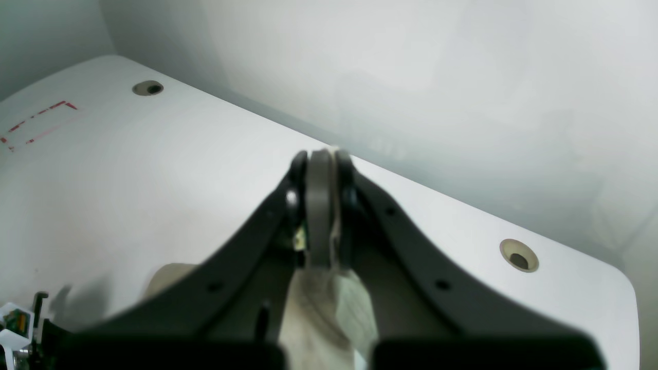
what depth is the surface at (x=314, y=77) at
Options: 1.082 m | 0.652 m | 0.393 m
0.652 m
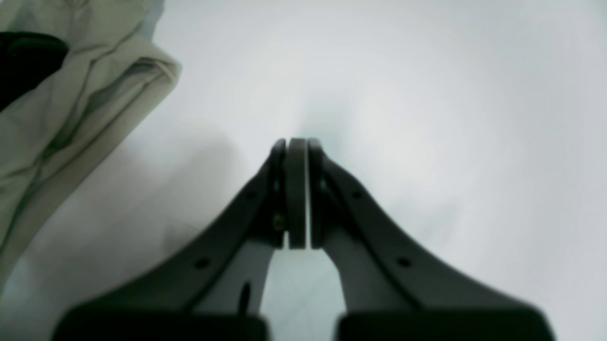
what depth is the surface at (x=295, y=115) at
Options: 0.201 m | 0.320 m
0.201 m
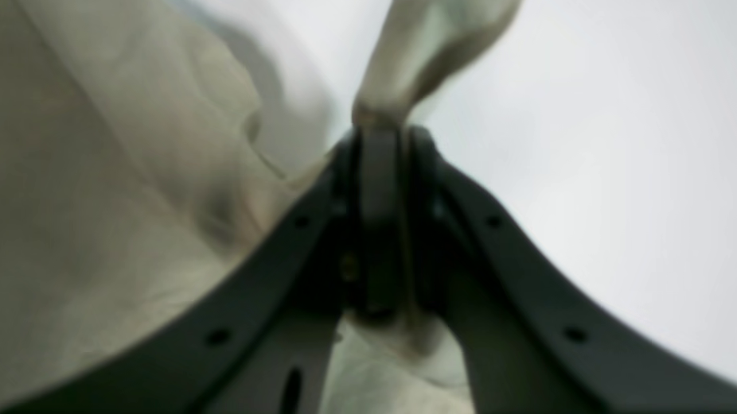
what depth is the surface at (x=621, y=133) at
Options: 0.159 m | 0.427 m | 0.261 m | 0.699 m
0.261 m
